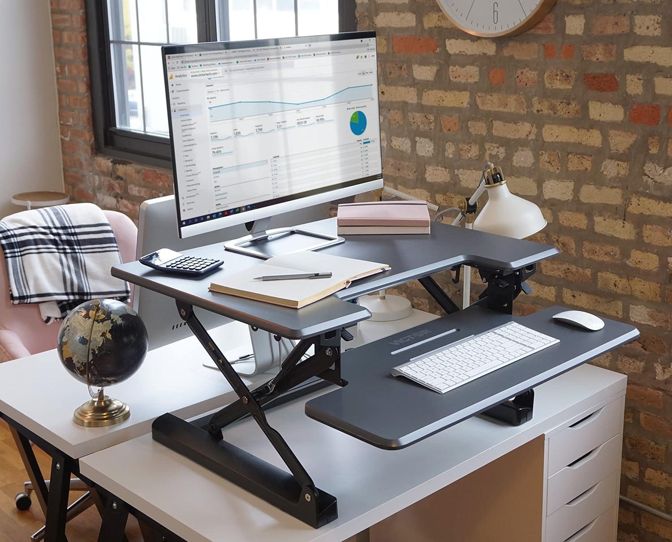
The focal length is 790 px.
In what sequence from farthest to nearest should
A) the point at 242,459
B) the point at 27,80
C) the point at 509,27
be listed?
the point at 27,80, the point at 509,27, the point at 242,459

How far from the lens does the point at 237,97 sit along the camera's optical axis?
5.30ft

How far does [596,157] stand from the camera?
6.59 ft

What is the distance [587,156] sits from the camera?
2027 millimetres

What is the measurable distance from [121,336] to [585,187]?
1.21 m

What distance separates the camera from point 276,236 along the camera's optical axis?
1.86m

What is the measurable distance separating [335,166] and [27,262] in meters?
1.29

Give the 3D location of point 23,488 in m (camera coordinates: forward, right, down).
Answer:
(2.63, -1.03, 0.72)

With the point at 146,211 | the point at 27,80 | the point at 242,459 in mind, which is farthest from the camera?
the point at 27,80

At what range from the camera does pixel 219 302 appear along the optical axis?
1411 millimetres

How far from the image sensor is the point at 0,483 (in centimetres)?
267

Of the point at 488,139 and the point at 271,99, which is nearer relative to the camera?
the point at 271,99

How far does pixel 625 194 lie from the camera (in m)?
1.97

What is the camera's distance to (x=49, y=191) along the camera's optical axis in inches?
154

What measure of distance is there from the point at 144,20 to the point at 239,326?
1906 millimetres

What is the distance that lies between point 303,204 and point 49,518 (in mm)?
875

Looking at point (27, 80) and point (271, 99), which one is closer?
point (271, 99)

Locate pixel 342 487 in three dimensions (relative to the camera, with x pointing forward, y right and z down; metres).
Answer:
(1.43, 0.01, 0.39)

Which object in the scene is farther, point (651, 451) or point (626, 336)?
point (651, 451)

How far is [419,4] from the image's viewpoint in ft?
7.52

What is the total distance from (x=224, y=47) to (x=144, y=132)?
216cm

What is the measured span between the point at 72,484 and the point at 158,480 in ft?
3.66

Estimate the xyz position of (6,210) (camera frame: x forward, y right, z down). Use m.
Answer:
(3.88, -1.61, -0.29)
